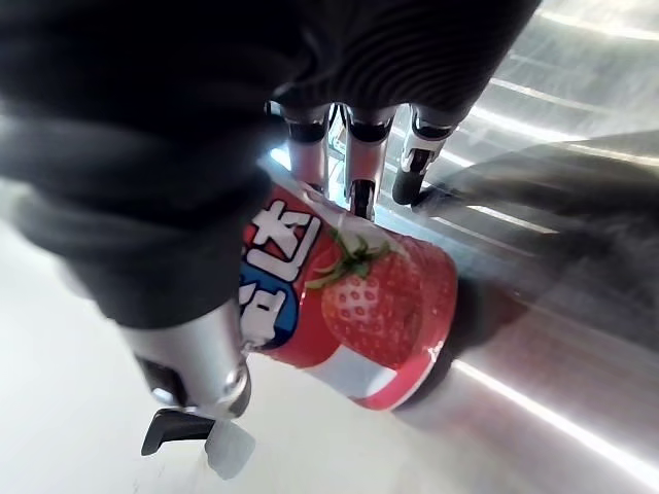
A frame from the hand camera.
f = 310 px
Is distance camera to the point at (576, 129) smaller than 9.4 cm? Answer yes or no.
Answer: No
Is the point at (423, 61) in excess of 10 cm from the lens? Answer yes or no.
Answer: No
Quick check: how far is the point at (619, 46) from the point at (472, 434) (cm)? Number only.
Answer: 19.6
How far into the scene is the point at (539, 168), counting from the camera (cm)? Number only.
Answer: 16.6
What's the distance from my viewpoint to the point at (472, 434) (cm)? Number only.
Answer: 14.6
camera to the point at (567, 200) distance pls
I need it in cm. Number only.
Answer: 15.9
